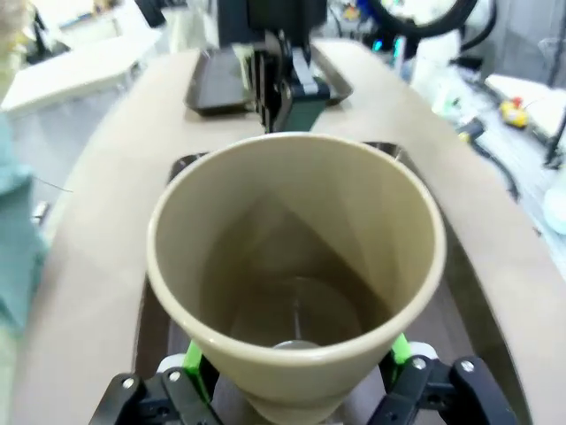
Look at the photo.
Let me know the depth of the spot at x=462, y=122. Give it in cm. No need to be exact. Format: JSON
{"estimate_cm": 76}
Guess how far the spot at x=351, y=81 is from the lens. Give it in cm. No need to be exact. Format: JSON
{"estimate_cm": 61}
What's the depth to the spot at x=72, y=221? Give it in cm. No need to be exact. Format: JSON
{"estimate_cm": 34}
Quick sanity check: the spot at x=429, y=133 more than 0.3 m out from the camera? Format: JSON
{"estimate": true}
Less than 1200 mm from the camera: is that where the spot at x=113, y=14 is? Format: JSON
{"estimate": false}
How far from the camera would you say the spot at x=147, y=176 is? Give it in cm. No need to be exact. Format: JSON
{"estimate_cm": 39}
